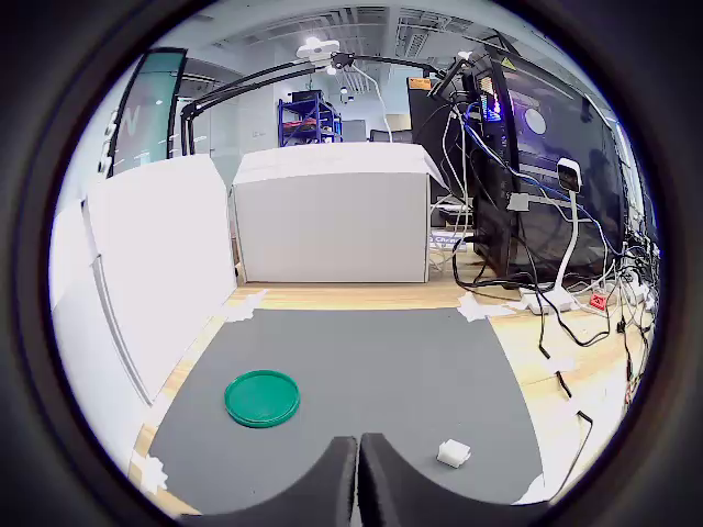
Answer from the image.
**Question:** Checking: how far is pixel (569, 327) from the round green lid at (263, 396)? (in centimeters) Round it. Reply in plain English.
**Answer:** approx 43 cm

**Question:** Judging from the image, how far is pixel (200, 354) from pixel (234, 193)? (in centimeters) Round it. Reply in plain English.
**Answer:** About 29 cm apart.

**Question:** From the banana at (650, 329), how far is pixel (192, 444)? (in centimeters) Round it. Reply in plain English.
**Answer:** I can't tell, because I don't see any banana.

